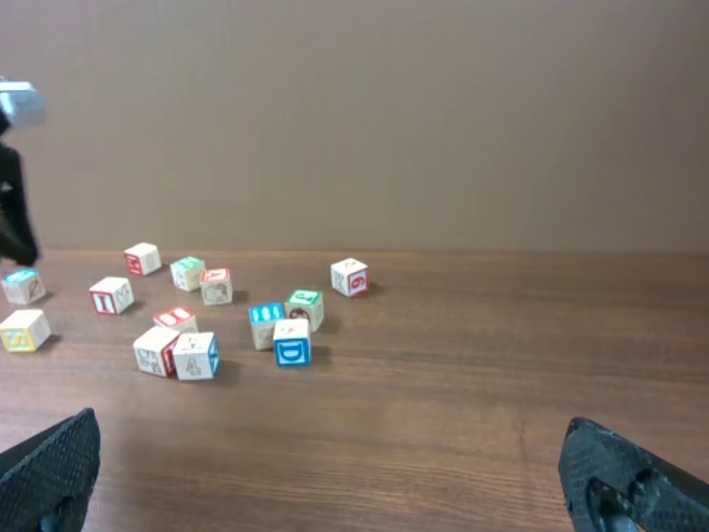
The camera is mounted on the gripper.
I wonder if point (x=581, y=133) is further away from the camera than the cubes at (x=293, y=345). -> Yes
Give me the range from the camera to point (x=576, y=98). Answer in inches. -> Depth: 21.1 in.
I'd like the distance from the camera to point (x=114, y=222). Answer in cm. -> 66.7 cm.
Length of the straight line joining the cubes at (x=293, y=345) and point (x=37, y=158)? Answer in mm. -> Around 497 mm, point to point.
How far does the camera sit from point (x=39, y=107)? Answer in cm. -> Maybe 34.3 cm.
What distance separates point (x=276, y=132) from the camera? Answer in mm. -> Point (x=276, y=132) sits about 587 mm away.
